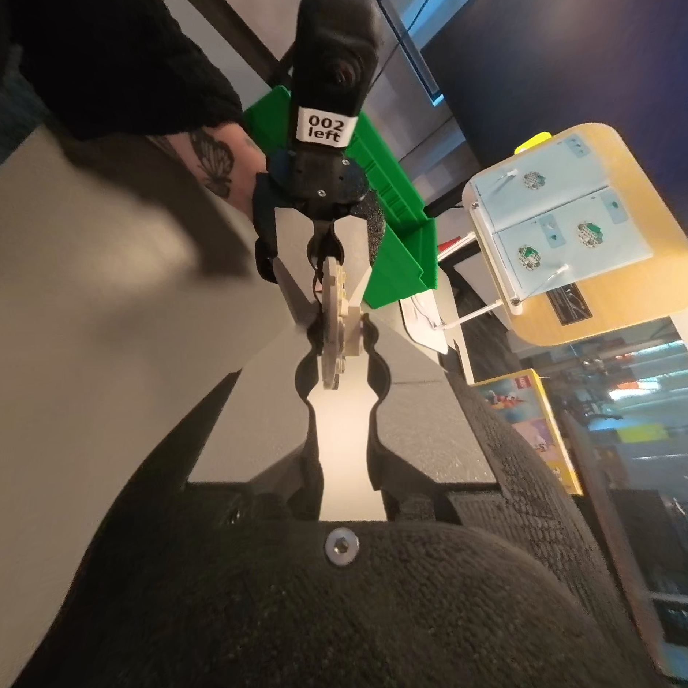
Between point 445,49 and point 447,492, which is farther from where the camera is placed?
point 445,49

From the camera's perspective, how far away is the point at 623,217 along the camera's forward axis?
432 mm

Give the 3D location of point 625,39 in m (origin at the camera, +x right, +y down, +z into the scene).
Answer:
(0.944, -1.021, 0.978)

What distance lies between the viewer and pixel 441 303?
71.8cm

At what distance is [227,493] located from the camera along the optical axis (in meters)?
0.06

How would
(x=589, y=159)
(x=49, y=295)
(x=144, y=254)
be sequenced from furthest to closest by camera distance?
(x=589, y=159), (x=144, y=254), (x=49, y=295)

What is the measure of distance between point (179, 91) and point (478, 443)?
0.32m

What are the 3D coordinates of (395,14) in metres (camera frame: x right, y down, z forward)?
(0.341, -2.185, 1.936)

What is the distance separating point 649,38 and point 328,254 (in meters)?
1.61

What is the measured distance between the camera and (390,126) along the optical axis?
247.0 centimetres

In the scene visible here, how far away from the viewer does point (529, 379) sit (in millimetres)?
496

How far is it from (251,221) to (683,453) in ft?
20.23

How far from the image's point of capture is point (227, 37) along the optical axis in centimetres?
183.0

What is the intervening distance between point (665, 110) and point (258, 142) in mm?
1722

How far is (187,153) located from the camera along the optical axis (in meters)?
0.27

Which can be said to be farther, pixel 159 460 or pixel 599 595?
pixel 159 460

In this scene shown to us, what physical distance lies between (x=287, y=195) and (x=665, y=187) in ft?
6.76

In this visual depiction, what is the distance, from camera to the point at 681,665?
3712mm

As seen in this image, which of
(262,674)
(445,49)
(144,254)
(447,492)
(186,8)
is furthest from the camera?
(445,49)

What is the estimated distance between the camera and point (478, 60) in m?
1.04

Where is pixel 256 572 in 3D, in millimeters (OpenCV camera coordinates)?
(-14, 36, 47)

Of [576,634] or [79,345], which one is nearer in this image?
[576,634]

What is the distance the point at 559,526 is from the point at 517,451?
1.7 centimetres
